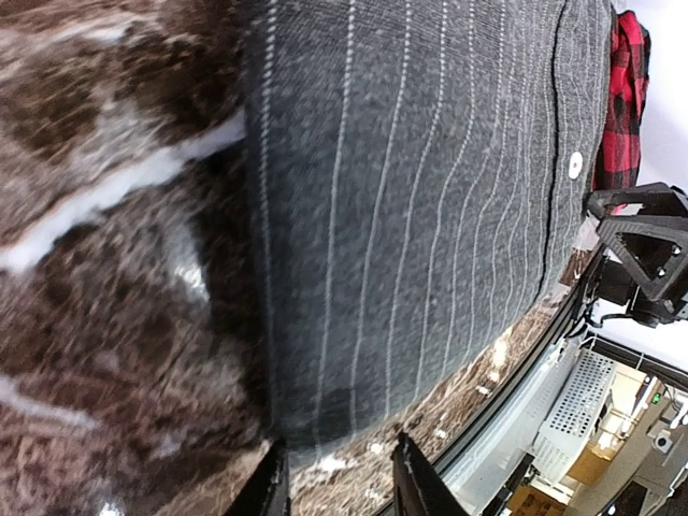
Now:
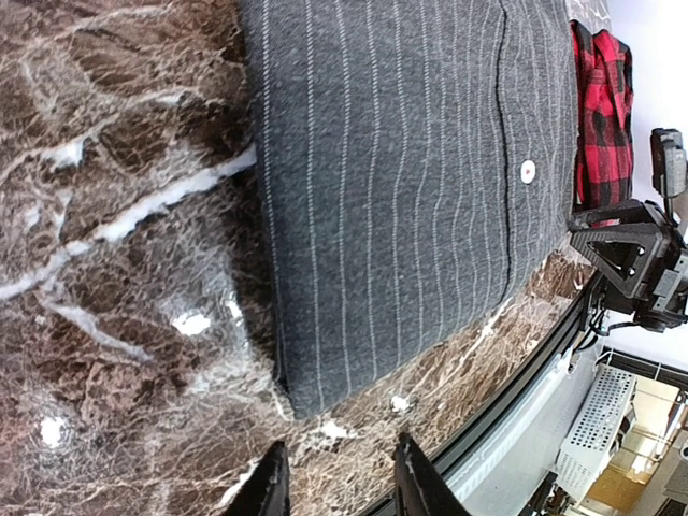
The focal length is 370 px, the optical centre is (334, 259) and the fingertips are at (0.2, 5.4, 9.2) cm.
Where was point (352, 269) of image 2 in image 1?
[375, 297]
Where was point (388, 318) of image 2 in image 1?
[410, 350]
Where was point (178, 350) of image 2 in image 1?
[136, 411]
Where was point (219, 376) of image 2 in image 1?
[194, 434]
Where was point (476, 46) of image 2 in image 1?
[542, 5]
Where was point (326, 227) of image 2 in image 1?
[350, 249]
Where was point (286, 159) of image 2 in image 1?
[299, 144]
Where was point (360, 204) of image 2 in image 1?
[399, 211]
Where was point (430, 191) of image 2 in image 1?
[483, 190]
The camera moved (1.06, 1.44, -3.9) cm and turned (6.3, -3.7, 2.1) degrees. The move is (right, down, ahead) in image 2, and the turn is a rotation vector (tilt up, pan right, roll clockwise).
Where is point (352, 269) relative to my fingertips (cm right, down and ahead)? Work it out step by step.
Match in image 1: (375, 297)
Lens distortion: small
With the camera's turn undone = (375, 297) rotated by (-6.3, 3.7, -2.1) degrees = (403, 337)
Parallax in y = 337 - 269 = 68 px
Pixels from centre = 337 - 259 = 78 px
Depth = (focal length × move down - pixels from centre × move ahead) / parallax = (370 × 1.44 - 78 × (-3.9)) / 68 = (532.8 - (-304.2)) / 68 = 837 / 68 = 12.3 cm
Right of the camera = (x - centre x) × depth / focal length = (352 - 334) × 12.3 / 370 = 0.6 cm
Down from the camera = (y - centre y) × depth / focal length = (269 - 259) × 12.3 / 370 = 0.3 cm
Offset = (right, down, depth) - fingertips = (0.6, 0.3, 12.3) - (0.2, 5.4, 9.2) = (0.4, -5.1, 3.1) cm
If I closed now, would that point be between the fingertips? no
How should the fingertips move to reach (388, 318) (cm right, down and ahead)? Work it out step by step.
Match in image 1: (410, 350)
Lens distortion: small
With the camera's turn undone = (410, 350) rotated by (-6.3, 3.7, -2.1) degrees = (443, 393)
Parallax in y = 393 - 318 = 75 px
Pixels from centre = 393 - 259 = 134 px
Depth = (focal length × move down - pixels from centre × move ahead) / parallax = (370 × 1.44 - 134 × (-3.9)) / 75 = (532.8 - (-522.6)) / 75 = 1055.4 / 75 = 14.1 cm
Right of the camera = (x - centre x) × depth / focal length = (388 - 334) × 14.1 / 370 = 2.1 cm
Down from the camera = (y - centre y) × depth / focal length = (318 - 259) × 14.1 / 370 = 2.2 cm
Offset = (right, down, depth) - fingertips = (2.1, 2.2, 14.1) - (0.2, 5.4, 9.2) = (1.9, -3.2, 4.9) cm
If I closed now, would that point be between the fingertips? no
